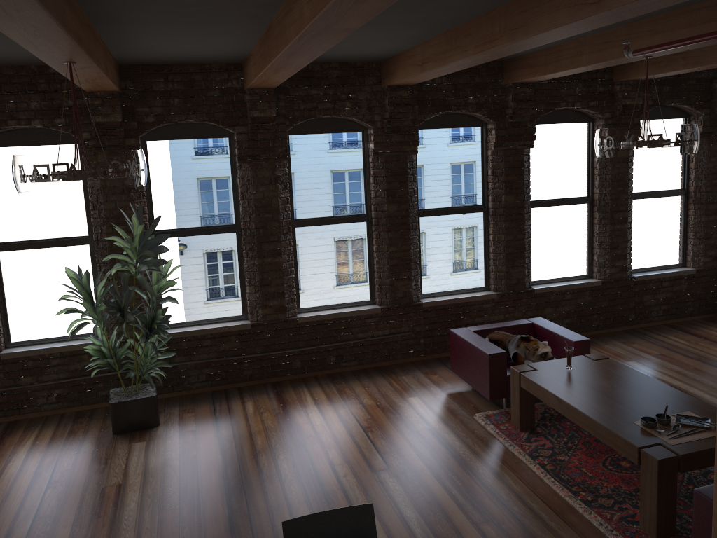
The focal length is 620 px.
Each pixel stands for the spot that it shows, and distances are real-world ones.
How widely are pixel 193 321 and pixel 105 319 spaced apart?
106 centimetres

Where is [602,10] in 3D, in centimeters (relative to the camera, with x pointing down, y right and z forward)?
(-119, 126, 320)

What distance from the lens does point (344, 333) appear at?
6974 mm

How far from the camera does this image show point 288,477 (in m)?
4.80

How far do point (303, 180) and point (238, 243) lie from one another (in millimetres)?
987

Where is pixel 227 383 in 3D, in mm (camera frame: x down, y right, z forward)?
(1542, -1414, 6680)

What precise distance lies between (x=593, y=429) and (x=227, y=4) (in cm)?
371

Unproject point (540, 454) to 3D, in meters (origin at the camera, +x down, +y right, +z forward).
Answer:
(1.70, 1.44, 4.91)

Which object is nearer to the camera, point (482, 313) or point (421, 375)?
point (421, 375)

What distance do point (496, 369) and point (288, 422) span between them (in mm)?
1984

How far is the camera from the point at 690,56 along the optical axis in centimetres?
632

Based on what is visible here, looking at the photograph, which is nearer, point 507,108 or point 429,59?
point 429,59

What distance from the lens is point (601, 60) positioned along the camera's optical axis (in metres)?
5.43

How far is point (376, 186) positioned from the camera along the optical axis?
6916mm

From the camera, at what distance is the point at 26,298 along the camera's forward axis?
20.3 ft

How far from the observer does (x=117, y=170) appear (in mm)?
3838

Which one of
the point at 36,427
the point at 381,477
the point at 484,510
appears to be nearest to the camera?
the point at 484,510

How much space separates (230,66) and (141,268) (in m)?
2.24

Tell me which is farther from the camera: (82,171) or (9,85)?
(9,85)

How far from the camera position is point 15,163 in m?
3.78

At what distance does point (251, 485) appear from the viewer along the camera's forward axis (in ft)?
15.5

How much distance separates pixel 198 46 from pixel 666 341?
6.25 meters

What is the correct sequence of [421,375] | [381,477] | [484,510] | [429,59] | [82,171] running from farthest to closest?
[421,375] > [429,59] > [381,477] > [484,510] > [82,171]
